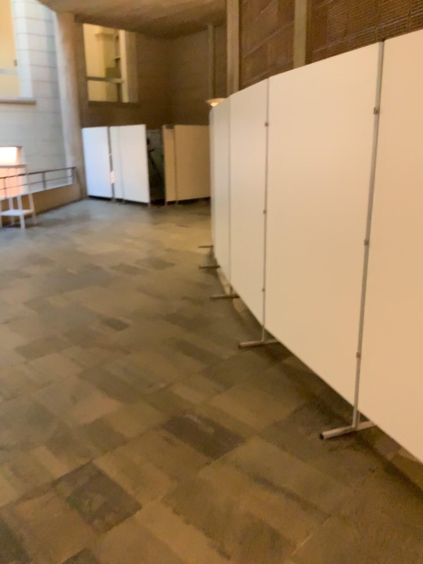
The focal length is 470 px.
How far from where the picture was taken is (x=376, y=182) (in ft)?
7.10

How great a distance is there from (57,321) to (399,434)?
9.85 ft

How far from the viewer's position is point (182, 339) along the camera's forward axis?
3.80 meters

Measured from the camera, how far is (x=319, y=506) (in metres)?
2.04

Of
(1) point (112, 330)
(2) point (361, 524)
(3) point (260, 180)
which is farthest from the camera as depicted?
(1) point (112, 330)

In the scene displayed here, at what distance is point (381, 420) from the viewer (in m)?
2.29

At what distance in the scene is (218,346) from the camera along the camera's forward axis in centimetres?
367

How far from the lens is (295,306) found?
312cm

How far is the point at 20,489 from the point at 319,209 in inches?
82.2

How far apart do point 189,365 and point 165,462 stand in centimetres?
106

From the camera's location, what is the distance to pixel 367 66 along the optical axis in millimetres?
2145

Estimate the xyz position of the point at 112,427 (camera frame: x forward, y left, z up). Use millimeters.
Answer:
(2637, 549, -848)

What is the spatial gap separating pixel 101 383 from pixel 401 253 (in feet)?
6.71

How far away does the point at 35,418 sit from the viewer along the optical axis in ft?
8.96

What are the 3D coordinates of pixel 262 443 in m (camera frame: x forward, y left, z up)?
(2.47, -0.27, -0.87)

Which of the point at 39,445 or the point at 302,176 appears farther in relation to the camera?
the point at 302,176

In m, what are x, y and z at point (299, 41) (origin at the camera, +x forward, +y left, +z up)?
(3.28, -0.62, 1.63)

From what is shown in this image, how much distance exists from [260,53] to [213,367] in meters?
2.85

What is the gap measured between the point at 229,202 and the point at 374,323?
7.29 feet

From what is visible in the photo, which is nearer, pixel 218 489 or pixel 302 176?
pixel 218 489

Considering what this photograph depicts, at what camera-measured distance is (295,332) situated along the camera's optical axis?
3.17 meters

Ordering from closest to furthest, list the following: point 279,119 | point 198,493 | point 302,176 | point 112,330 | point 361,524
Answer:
1. point 361,524
2. point 198,493
3. point 302,176
4. point 279,119
5. point 112,330
